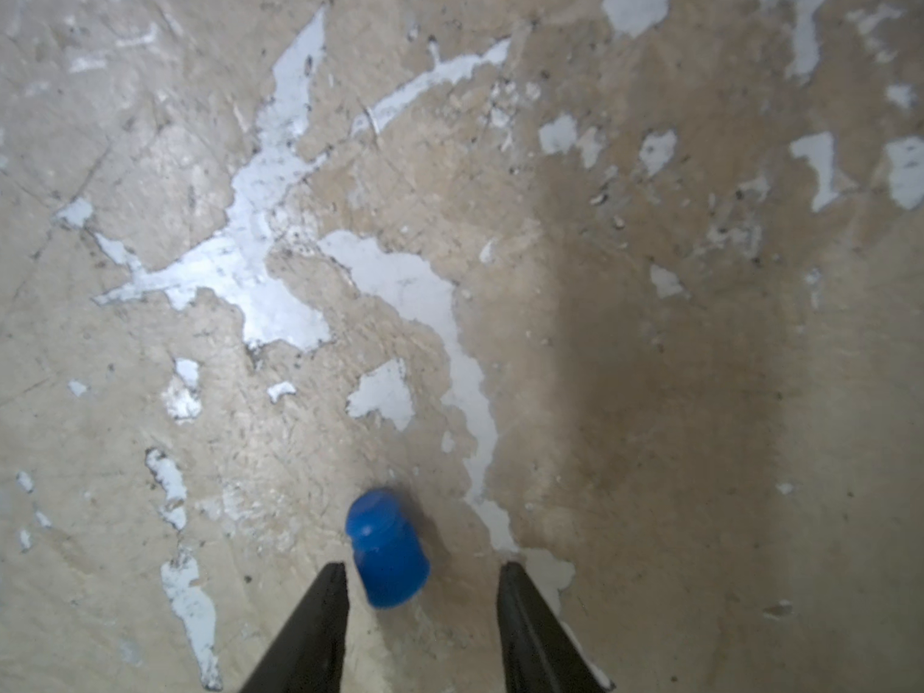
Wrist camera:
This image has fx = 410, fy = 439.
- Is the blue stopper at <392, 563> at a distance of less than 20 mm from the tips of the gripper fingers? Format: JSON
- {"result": true}
